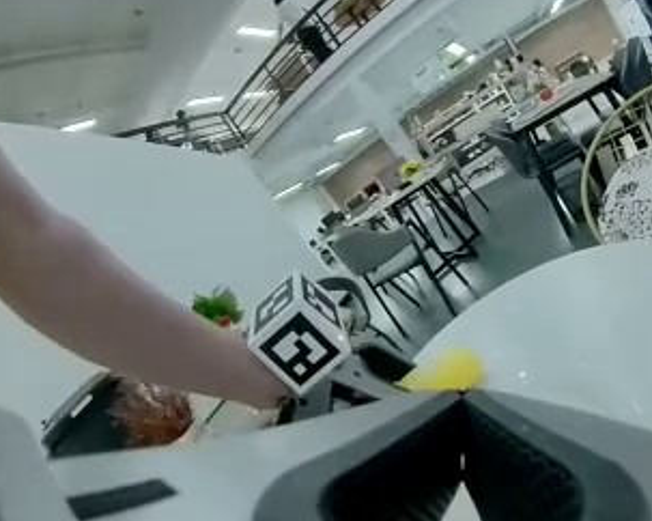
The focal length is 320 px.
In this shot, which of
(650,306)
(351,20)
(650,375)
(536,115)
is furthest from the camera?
(351,20)

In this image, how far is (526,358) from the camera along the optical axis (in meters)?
0.297

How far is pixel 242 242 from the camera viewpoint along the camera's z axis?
3348mm

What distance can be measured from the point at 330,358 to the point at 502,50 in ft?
16.646

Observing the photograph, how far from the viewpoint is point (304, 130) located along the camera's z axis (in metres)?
5.018

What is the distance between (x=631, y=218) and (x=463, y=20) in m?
4.464

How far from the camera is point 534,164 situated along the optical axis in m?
1.518

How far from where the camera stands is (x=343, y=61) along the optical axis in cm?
417.1

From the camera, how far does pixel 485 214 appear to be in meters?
2.989

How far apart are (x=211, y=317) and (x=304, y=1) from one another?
549.7 cm

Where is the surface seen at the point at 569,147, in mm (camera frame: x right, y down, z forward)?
(1442, -719, 1534)

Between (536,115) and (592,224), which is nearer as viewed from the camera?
(592,224)

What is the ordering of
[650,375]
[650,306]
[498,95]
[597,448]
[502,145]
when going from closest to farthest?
[597,448] < [650,375] < [650,306] < [502,145] < [498,95]

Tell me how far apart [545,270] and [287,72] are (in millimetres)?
5689

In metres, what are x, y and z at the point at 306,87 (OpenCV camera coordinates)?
(-0.414, -2.460, 4.568)

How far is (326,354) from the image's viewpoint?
0.922ft

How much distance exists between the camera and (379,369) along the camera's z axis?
36.3 cm

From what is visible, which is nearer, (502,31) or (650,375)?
(650,375)

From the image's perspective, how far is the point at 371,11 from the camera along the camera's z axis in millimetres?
4050

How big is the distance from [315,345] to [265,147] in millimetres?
5506

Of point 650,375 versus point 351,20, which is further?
point 351,20

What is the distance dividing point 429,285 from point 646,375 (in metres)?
2.537

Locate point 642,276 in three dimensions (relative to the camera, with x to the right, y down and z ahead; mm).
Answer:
(318, 24, 228)
